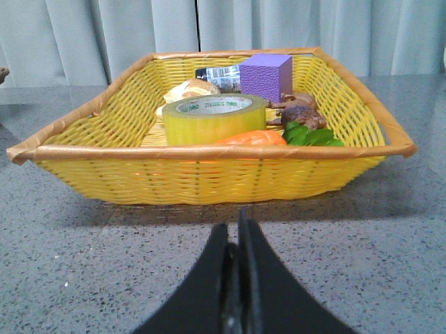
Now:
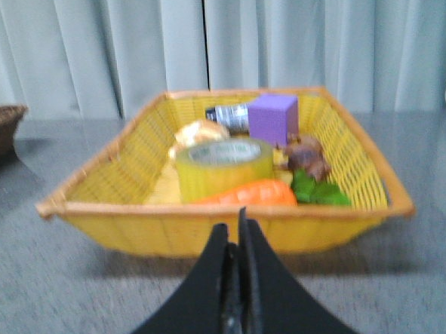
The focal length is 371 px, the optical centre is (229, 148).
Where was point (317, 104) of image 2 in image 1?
[312, 63]
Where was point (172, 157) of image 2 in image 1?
[159, 115]
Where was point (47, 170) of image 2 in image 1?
[30, 131]
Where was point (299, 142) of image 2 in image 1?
[293, 100]
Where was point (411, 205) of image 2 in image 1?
[411, 143]
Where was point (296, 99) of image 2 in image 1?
[290, 58]
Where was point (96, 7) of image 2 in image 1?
out of view
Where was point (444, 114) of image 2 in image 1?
[442, 76]
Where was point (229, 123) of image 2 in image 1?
[220, 84]
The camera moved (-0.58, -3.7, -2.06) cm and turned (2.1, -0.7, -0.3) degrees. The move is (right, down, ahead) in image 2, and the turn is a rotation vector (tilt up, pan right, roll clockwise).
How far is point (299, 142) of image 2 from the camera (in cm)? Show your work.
In image 1: (293, 100)
Lens distortion: small
With the camera's turn undone = (293, 100) rotated by (-2.1, 0.7, 0.3) degrees = (298, 114)
Parallax in y = 114 - 142 = -28 px
Pixels from centre = 114 - 148 = -34 px
Depth = (focal length * move down - pixels from centre * move ahead) / parallax = (371 * (-3.7) - (-34) * (-2.06)) / (-28) = (-1372.7 - 70.04) / (-28) = -1442.74 / (-28) = 51.5 cm
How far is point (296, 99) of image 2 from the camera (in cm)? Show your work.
In image 1: (290, 58)
Lens distortion: small
With the camera's turn undone = (290, 58) rotated by (-2.1, 0.7, 0.3) degrees = (295, 72)
Parallax in y = 72 - 99 = -27 px
Pixels from centre = 72 - 148 = -76 px
Depth = (focal length * move down - pixels from centre * move ahead) / parallax = (371 * (-3.7) - (-76) * (-2.06)) / (-27) = (-1372.7 - 156.56) / (-27) = -1529.26 / (-27) = 56.6 cm
